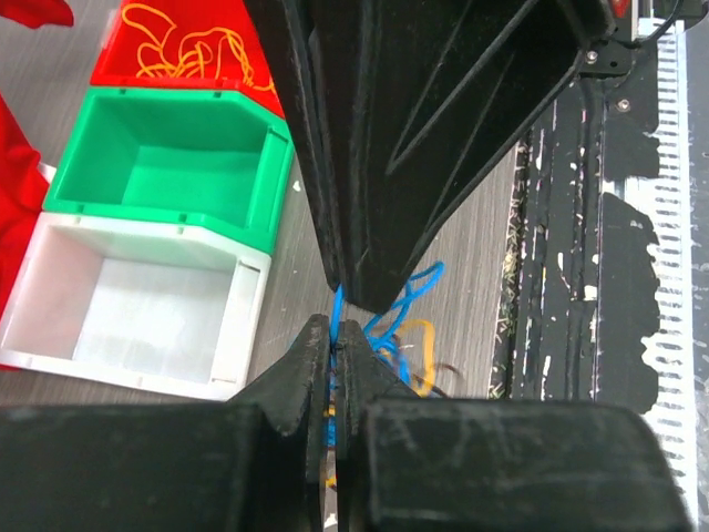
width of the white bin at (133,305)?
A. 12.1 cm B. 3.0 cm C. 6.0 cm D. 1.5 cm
A
